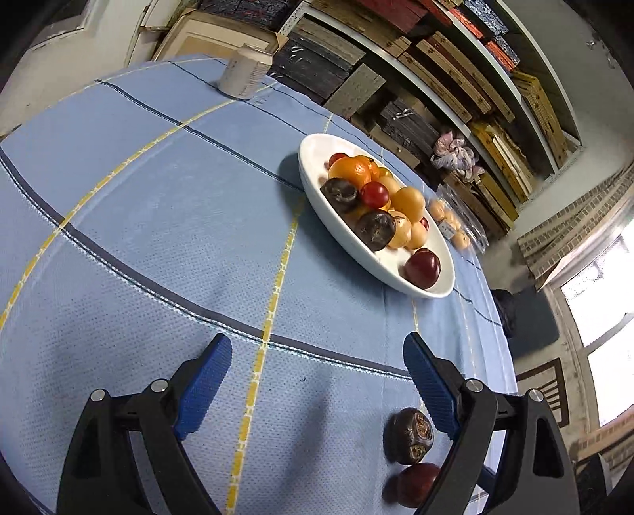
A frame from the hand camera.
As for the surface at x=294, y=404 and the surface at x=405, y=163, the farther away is the surface at x=405, y=163.
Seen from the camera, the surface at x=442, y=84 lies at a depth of 0.899 m.
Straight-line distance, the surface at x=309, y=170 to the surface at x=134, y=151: 0.159 m.
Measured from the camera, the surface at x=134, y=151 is 0.145 m away.
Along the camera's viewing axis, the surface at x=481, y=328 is 0.363 m out.
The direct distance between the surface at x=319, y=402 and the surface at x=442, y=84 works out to 1.480 m.
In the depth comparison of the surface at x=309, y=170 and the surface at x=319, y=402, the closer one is the surface at x=319, y=402.
